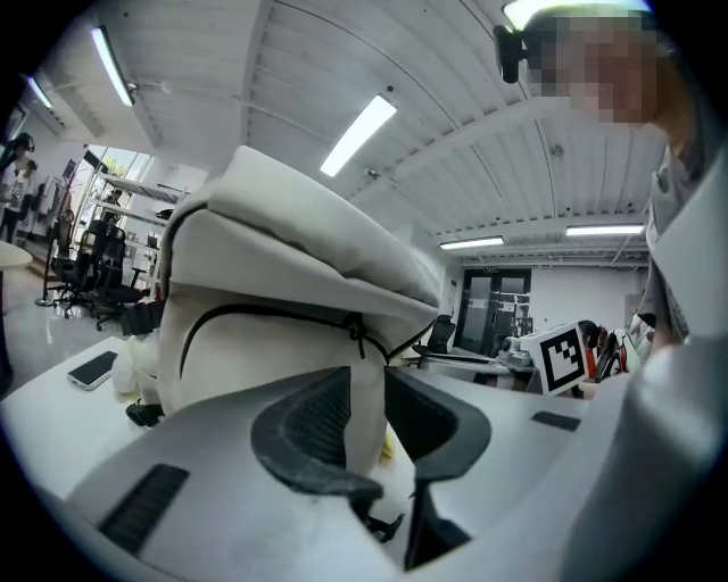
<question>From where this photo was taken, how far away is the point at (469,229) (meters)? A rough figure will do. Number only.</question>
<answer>3.0</answer>
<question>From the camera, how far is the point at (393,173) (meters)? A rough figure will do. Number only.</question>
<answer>2.1</answer>
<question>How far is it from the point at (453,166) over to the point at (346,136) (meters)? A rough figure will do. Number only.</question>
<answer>1.3</answer>
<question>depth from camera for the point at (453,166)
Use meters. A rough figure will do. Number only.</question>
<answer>1.7</answer>
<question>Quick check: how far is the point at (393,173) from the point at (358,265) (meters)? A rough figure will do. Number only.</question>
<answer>2.5</answer>
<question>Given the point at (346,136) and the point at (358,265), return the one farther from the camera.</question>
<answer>point at (346,136)</answer>
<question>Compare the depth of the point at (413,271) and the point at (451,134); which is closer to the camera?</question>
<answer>point at (413,271)</answer>
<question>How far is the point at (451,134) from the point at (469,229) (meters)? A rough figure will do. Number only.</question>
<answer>2.1</answer>
